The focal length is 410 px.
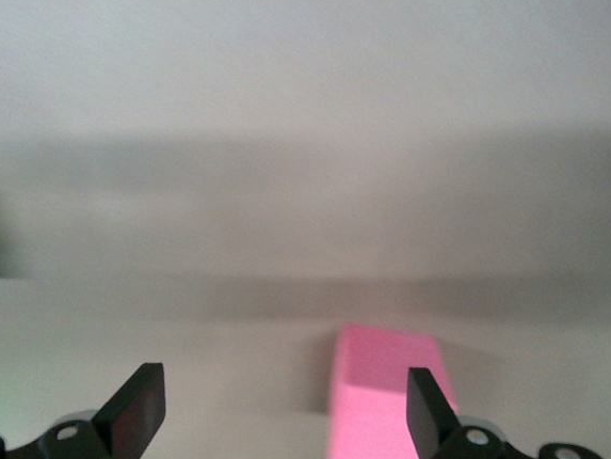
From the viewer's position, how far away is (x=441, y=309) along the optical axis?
259mm

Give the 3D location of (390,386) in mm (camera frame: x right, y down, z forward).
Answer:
(45, 82, 214)

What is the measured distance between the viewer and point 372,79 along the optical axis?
0.706 ft

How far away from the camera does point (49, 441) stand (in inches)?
3.98

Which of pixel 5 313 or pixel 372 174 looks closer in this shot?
pixel 372 174

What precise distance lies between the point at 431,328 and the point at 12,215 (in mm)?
280

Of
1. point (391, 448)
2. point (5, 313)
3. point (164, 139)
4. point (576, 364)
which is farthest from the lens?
point (5, 313)

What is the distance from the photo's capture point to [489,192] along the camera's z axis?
9.03 inches

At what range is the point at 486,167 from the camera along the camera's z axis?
0.736ft

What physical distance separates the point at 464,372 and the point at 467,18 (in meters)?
0.213

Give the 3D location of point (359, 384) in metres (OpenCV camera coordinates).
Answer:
(0.028, 0.080, 0.212)

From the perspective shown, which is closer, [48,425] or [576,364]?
[576,364]

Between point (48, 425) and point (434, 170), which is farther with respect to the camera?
point (48, 425)

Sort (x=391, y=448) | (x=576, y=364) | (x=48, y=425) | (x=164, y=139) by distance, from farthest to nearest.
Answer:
(x=48, y=425) → (x=576, y=364) → (x=164, y=139) → (x=391, y=448)

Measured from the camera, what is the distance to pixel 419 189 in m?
0.233

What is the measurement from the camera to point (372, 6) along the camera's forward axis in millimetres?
203

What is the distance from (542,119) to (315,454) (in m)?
0.277

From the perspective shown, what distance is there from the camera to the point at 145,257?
268mm

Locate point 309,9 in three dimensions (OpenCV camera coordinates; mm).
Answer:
(2, -110, 207)

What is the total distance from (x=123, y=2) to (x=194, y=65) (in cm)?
4.7

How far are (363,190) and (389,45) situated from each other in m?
0.077

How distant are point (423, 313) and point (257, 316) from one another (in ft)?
0.355

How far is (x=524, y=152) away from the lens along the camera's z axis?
0.220 m
